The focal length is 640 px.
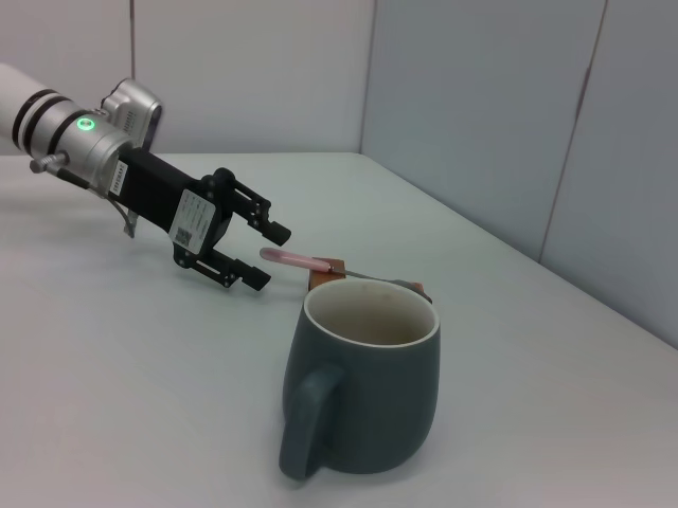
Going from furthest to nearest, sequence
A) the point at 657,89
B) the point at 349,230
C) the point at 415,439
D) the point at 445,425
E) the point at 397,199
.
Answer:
the point at 397,199
the point at 349,230
the point at 657,89
the point at 445,425
the point at 415,439

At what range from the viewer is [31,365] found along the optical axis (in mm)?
425

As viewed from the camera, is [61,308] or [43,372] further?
[61,308]

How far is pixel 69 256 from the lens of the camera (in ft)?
1.879

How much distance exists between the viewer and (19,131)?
0.525 m

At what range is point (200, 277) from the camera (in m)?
0.567

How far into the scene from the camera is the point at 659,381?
50.4 cm

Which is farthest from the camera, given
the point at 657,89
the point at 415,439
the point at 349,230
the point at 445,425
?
the point at 349,230

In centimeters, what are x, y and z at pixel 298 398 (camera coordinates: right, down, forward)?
(-2.4, 7.2, 32.3)

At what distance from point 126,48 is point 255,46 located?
174 millimetres

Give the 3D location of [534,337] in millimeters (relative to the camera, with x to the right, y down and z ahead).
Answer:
(159, 69, 545)

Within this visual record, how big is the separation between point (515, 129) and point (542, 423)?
1.248 ft

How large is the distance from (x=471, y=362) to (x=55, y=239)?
39.4 centimetres

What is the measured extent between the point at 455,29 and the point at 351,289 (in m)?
0.506

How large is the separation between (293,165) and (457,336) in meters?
0.464

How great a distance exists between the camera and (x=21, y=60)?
0.823m

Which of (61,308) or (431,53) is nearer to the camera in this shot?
(61,308)

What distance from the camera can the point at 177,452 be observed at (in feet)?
1.211

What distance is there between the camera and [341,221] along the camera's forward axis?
0.737 m

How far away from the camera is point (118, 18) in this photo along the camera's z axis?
2.775 ft

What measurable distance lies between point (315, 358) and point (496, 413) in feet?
0.525

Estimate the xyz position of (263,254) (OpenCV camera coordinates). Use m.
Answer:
(-0.070, -0.001, 0.537)

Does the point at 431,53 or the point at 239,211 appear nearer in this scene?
the point at 239,211
